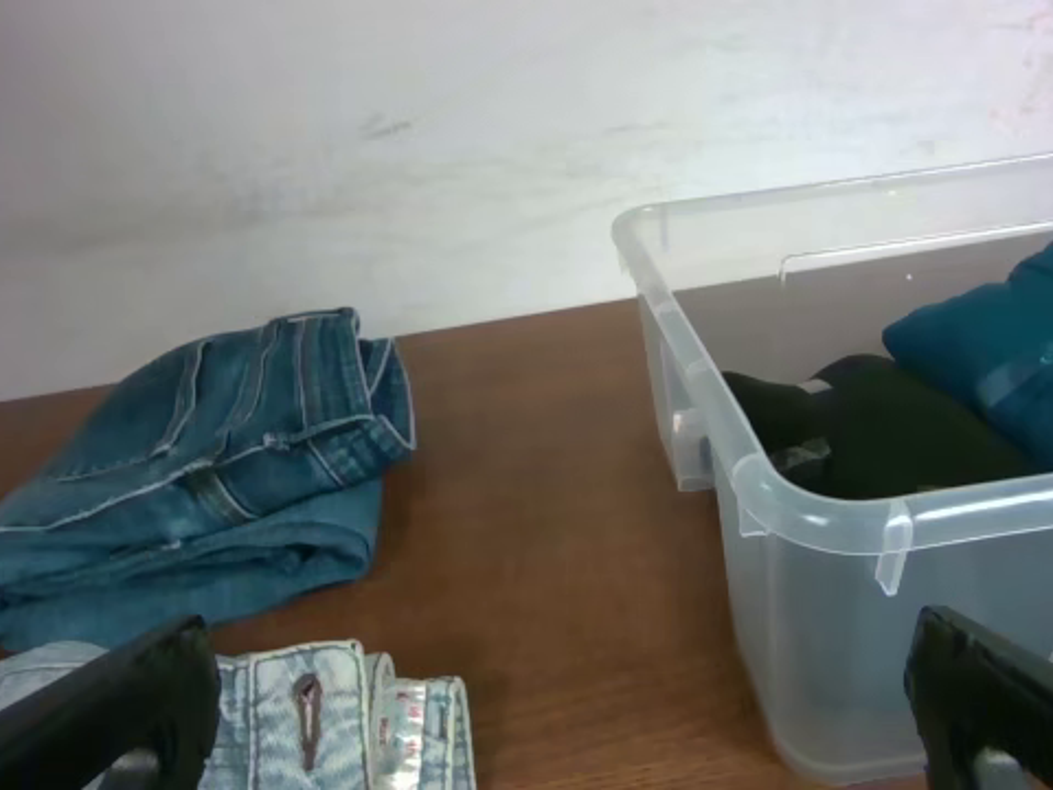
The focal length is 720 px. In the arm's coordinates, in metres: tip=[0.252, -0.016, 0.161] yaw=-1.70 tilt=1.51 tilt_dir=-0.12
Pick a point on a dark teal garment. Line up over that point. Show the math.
Dark teal garment: at (865, 439)
Going straight down, the gripper lands: below the image
Error right in the image ≈ 0.119 m
Error up in the image ≈ 0.195 m
Image right, in the arm's axes = (cos(yaw), sin(yaw)) = (cos(-1.70), sin(-1.70)) = (-0.129, -0.992)
Image up, in the arm's axes = (-sin(yaw), cos(yaw)) = (0.992, -0.129)
Move = error right × image right + error up × image up = 0.119 × (-0.129, -0.992) + 0.195 × (0.992, -0.129) = (0.178, -0.143) m
New position = tip + move = (0.252, -0.016) + (0.178, -0.143) = (0.430, -0.159) m
Distance to move = √(0.178² + (-0.143)²) = 0.228 m
Lined up before moving (within 0.02 m)? 0.228 ≥ 0.02, so no
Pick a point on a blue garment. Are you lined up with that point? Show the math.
Blue garment: at (198, 512)
Going straight down, the gripper lands: below the image
Error right in the image ≈ -0.192 m
Error up in the image ≈ 0.203 m
Image right, in the arm's axes = (cos(yaw), sin(yaw)) = (cos(-1.70), sin(-1.70)) = (-0.129, -0.992)
Image up, in the arm's axes = (-sin(yaw), cos(yaw)) = (0.992, -0.129)
Move = error right × image right + error up × image up = -0.192 × (-0.129, -0.992) + 0.203 × (0.992, -0.129) = (0.226, 0.164) m
New position = tip + move = (0.252, -0.016) + (0.226, 0.164) = (0.478, 0.148) m
Distance to move = √(0.226² + 0.164²) = 0.279 m
Lined up (within 0.02 m)? 0.279 ≥ 0.02, so no
